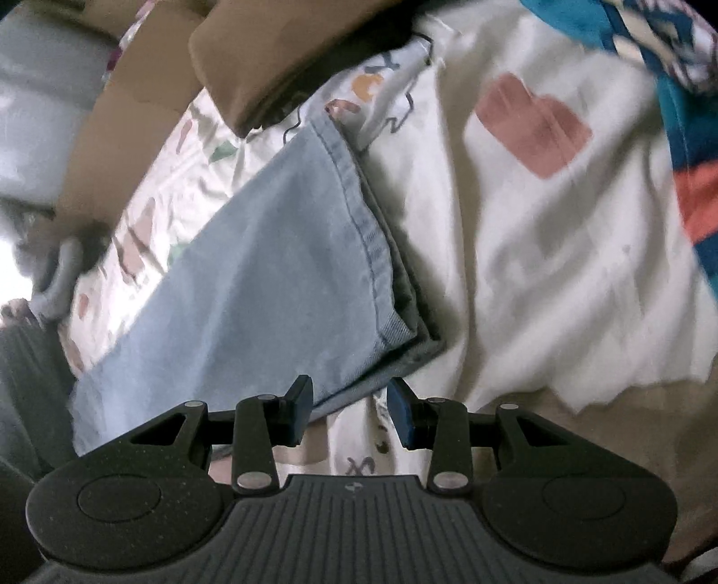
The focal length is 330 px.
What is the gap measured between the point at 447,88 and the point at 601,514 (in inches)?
8.81

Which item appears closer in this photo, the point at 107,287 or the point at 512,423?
the point at 512,423

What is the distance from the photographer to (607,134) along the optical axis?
0.390ft

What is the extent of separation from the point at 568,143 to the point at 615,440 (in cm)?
15.2

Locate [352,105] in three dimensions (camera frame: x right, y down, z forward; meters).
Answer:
(-0.007, -0.172, 0.248)

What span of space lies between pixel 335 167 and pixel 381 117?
56 mm

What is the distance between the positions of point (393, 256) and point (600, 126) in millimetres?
148

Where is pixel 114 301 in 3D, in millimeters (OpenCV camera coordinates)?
(-542, -15, 592)

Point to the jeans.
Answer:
(278, 269)

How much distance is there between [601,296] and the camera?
0.435 ft

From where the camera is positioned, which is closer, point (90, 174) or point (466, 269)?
point (466, 269)

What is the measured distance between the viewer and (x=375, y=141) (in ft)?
0.762

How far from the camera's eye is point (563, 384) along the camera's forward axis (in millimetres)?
142

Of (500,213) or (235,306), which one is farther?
(235,306)

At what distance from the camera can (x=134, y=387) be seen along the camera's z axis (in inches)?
16.90

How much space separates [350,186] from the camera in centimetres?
22.6

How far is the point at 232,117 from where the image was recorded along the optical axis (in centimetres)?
27.6

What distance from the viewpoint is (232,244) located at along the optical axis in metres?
0.299
